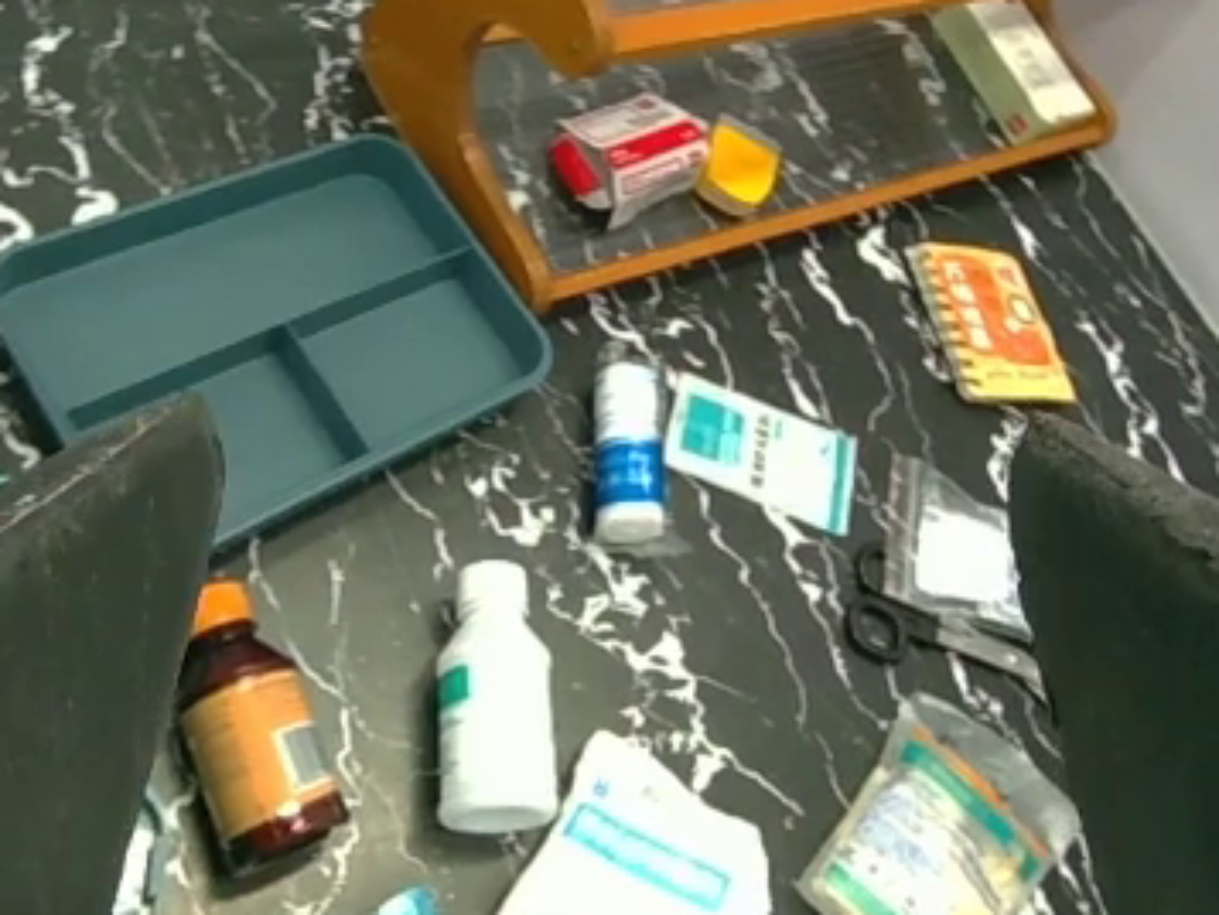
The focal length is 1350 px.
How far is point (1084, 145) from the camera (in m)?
0.92
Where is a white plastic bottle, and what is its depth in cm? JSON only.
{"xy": [626, 390], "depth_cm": 64.0}
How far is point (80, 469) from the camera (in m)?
0.12
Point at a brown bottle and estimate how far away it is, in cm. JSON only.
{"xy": [271, 786], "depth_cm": 45.9}
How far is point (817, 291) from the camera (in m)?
0.76
